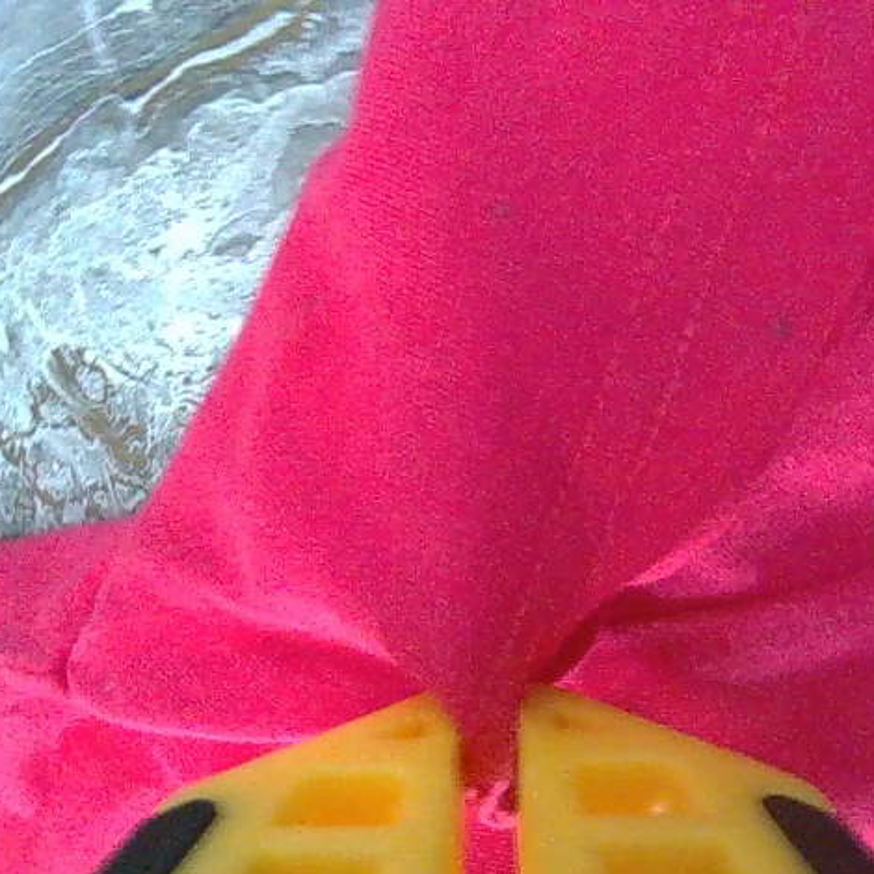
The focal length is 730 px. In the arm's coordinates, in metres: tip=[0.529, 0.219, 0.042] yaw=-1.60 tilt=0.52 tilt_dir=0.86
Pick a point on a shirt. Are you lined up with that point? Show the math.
Shirt: at (629, 335)
Where the gripper would land: (543, 660)
Error right in the picture ≈ 0.015 m
Error up in the picture ≈ 0.049 m
Picture right, in the arm's axes = (cos(yaw), sin(yaw)) = (cos(-1.60), sin(-1.60)) = (-0.029, -1.000)
Picture up, in the arm's axes = (-sin(yaw), cos(yaw)) = (1.000, -0.029)
Move = error right * picture right + error up * picture up = 0.015 * (-0.029, -1.000) + 0.049 * (1.000, -0.029) = (0.049, -0.016) m
Goal = tip + move = (0.529, 0.219) + (0.049, -0.016) = (0.578, 0.203) m
Distance to move = sqrt(0.049^2 + (-0.016)^2) = 0.052 m
Lined up (within 0.02 m)? 0.052 >= 0.02, so no
